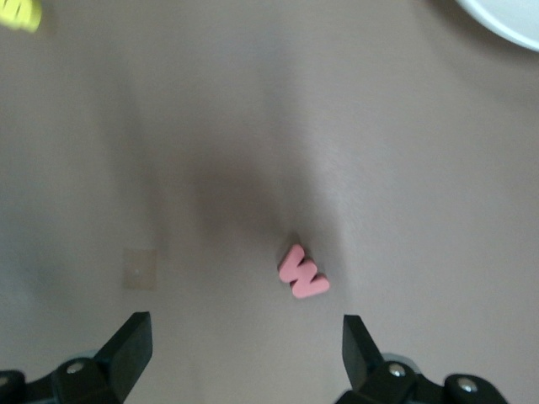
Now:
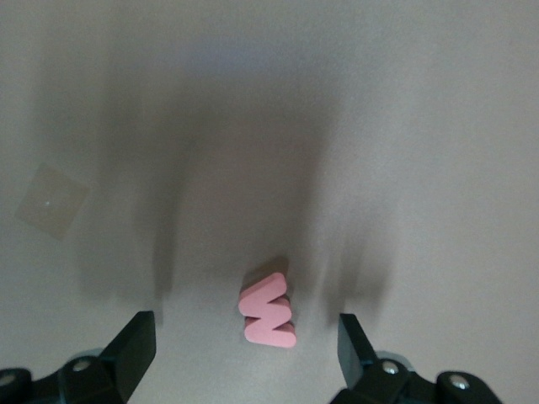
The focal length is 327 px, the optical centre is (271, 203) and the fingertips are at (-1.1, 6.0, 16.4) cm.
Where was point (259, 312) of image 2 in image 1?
[295, 275]
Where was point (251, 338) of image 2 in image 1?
[299, 294]
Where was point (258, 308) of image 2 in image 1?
[292, 272]
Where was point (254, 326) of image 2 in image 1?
[297, 285]
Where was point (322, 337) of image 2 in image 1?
[347, 273]
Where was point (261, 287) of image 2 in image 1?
[288, 258]
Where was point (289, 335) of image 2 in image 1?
[323, 281]
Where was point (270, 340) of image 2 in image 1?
[312, 290]
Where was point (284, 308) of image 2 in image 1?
[310, 265]
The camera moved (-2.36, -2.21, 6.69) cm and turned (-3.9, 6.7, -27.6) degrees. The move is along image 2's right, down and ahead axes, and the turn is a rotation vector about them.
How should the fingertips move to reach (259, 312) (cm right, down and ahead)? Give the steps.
Same point in image 1: (295, 275)
Lens distortion: small
Without the rotation = (295, 275) rotated by (3.9, -6.7, 27.6) degrees = (228, 247)
Parallax in y = 247 - 312 = -65 px
Pixels from centre = 247 - 203 = 44 px
Depth = (focal length * move down - pixels from centre * move ahead) / parallax = (327 * (-2.21) - 44 * 6.69) / (-65) = (-722.67 - 294.36) / (-65) = -1017.03 / (-65) = 15.6 cm
Right of the camera = (x - centre x) * depth / focal length = (259 - 271) * 15.6 / 327 = -0.6 cm
Down from the camera = (y - centre y) * depth / focal length = (312 - 203) * 15.6 / 327 = 5.2 cm
Offset = (right, down, depth) - fingertips = (-0.6, 5.2, 15.6) - (-1.1, 6.0, 16.4) = (0.5, -0.8, -0.8) cm
Between the fingers? yes
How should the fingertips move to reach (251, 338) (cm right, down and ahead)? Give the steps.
Same point in image 1: (299, 294)
Lens distortion: small
Without the rotation = (299, 294) rotated by (3.9, -6.7, 27.6) degrees = (222, 265)
Parallax in y = 265 - 338 = -73 px
Pixels from centre = 265 - 203 = 62 px
Depth = (focal length * move down - pixels from centre * move ahead) / parallax = (327 * (-2.21) - 62 * 6.69) / (-73) = (-722.67 - 414.78) / (-73) = -1137.45 / (-73) = 15.6 cm
Right of the camera = (x - centre x) * depth / focal length = (251 - 271) * 15.6 / 327 = -1.0 cm
Down from the camera = (y - centre y) * depth / focal length = (338 - 203) * 15.6 / 327 = 6.4 cm
Offset = (right, down, depth) - fingertips = (-1.0, 6.4, 15.6) - (-1.1, 6.0, 16.4) = (0.1, 0.4, -0.8) cm
Between the fingers? yes
